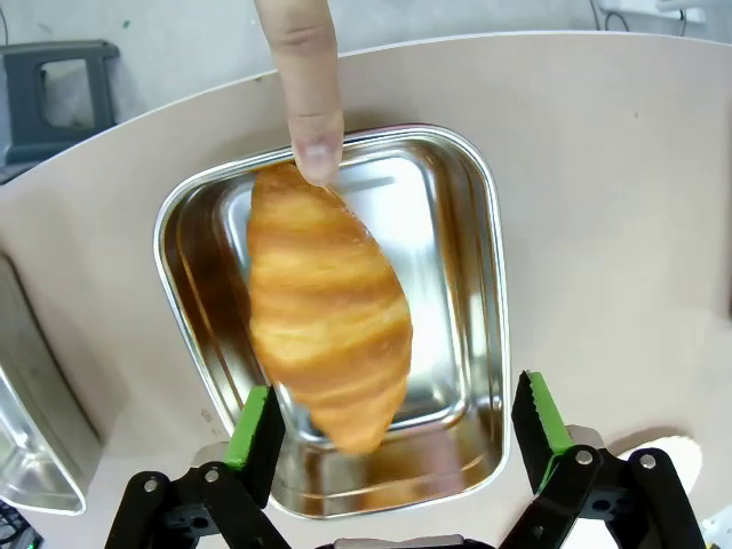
Prompt: Report the depth difference of point (80, 483) with respect to point (356, 378). Measure in centimeters.
Response: 3.2 centimetres.

